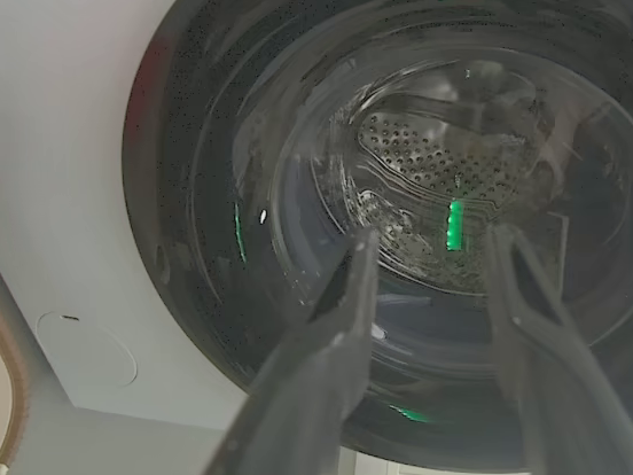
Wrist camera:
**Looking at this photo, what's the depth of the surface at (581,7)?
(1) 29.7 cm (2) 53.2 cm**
1

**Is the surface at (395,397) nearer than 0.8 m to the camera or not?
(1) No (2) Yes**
2

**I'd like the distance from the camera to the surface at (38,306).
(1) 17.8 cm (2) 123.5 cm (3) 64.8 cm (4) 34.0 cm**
3

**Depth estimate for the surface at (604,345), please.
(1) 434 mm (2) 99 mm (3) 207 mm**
1

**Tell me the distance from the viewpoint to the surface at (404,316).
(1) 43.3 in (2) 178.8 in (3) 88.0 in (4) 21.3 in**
4

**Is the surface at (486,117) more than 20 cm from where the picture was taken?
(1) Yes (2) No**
1

